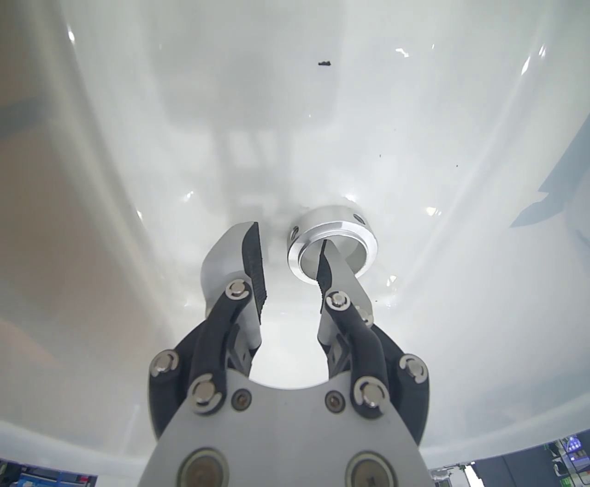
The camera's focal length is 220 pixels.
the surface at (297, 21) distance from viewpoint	0.069 metres.
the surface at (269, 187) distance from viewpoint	0.108 metres.
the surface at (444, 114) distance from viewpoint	0.089 metres.
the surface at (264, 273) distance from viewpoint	0.148 metres.
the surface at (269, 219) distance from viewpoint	0.120 metres.
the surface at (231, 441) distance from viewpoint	0.051 metres.
